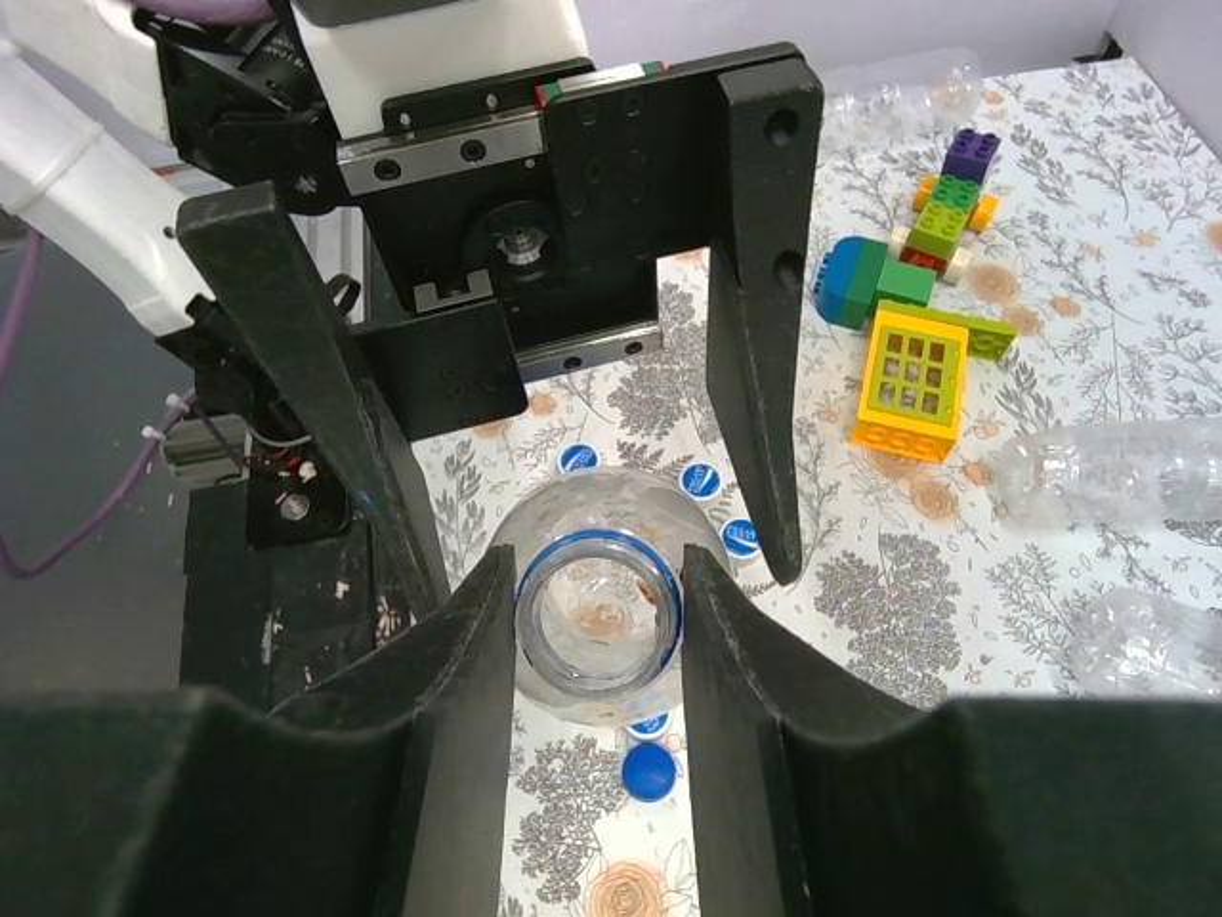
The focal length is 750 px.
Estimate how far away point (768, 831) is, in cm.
6.4
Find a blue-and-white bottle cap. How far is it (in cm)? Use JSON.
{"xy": [697, 478], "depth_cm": 49.3}
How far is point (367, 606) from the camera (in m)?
0.483
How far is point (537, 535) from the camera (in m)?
0.152
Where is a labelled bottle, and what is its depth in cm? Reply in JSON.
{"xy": [1142, 644], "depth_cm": 44.1}
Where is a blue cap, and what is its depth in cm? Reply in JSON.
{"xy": [652, 772], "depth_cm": 41.5}
